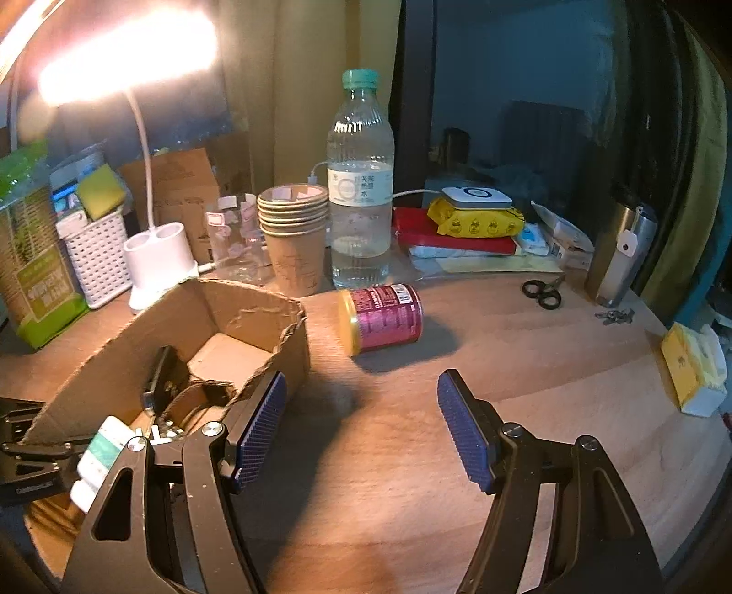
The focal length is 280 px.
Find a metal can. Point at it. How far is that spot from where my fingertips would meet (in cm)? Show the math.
Where the fingertips would meet: at (364, 376), depth ≈ 12.9 cm
Metal can: at (377, 316), depth ≈ 21.7 cm
Forward = object depth - fingertip depth = 21.7 - 12.9 = 8.8 cm
Right of the fingertips ≈ 1.1 cm
Down from the fingertips ≈ -2.3 cm
Straight-line distance = sqrt(forward^2 + right^2 + down^2) = sqrt(8.8^2 + 1.1^2 + (-2.3)^2) = 9.2 cm
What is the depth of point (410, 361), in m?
0.240
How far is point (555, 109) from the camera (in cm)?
43.4
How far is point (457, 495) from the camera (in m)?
0.144
